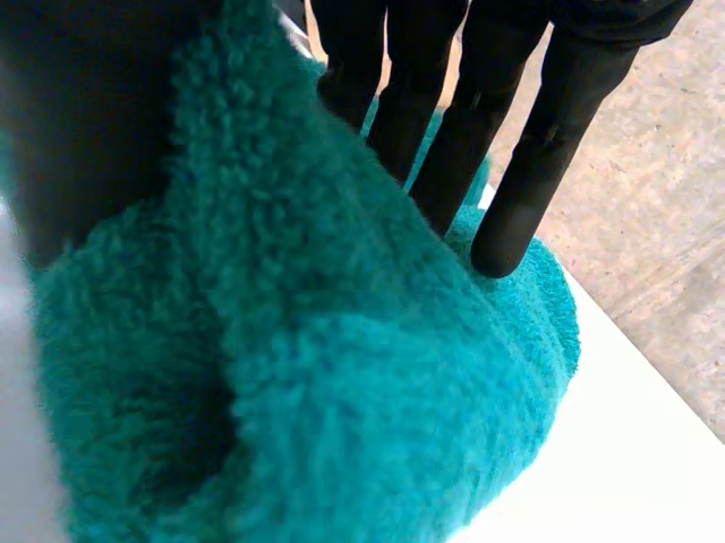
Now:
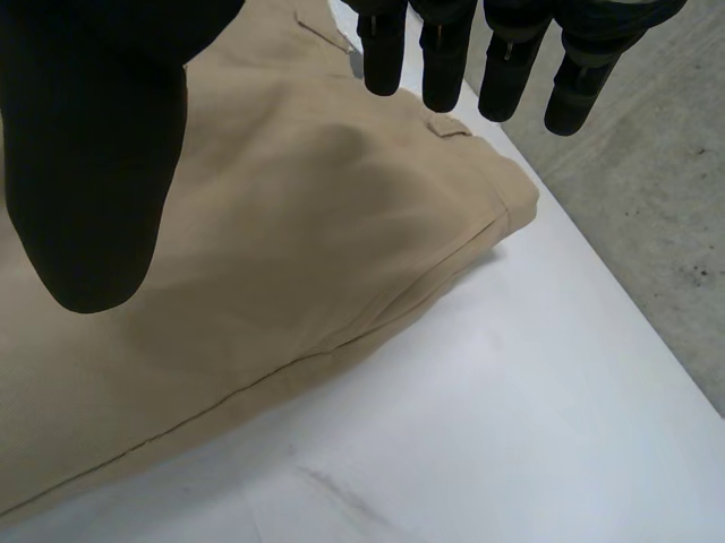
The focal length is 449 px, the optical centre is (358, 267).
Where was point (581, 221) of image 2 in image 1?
[662, 367]
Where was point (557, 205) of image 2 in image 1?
[635, 349]
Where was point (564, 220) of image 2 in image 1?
[649, 367]
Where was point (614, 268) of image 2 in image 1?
[709, 422]
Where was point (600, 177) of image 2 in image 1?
[680, 322]
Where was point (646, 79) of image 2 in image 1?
[720, 231]
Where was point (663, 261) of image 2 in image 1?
out of view
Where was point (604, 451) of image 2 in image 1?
out of view
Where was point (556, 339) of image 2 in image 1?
out of view
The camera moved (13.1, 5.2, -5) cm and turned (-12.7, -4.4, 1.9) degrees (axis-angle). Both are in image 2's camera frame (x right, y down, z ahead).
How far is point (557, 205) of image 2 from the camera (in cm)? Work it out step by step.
In image 1: (635, 349)
Lens distortion: small
Without the rotation = (635, 349) rotated by (12.7, 4.4, -1.9) degrees = (682, 240)
Disparity in x = 682 - 557 = 125 px
Pixels from centre = 682 - 358 = 324 px
Depth = (focal length · move right - pixels from centre · move ahead) / disparity = (449 · 13.1 - 324 · (-5)) / 125 = (5881.9 - (-1620)) / 125 = 7501.9 / 125 = 60.0 cm
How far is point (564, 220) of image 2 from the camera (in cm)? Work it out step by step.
In image 1: (649, 367)
Lens distortion: small
Without the rotation = (649, 367) rotated by (12.7, 4.4, -1.9) degrees = (695, 258)
Disparity in x = 695 - 564 = 131 px
Pixels from centre = 695 - 358 = 337 px
Depth = (focal length · move right - pixels from centre · move ahead) / disparity = (449 · 13.1 - 337 · (-5)) / 131 = (5881.9 - (-1685)) / 131 = 7566.9 / 131 = 57.8 cm
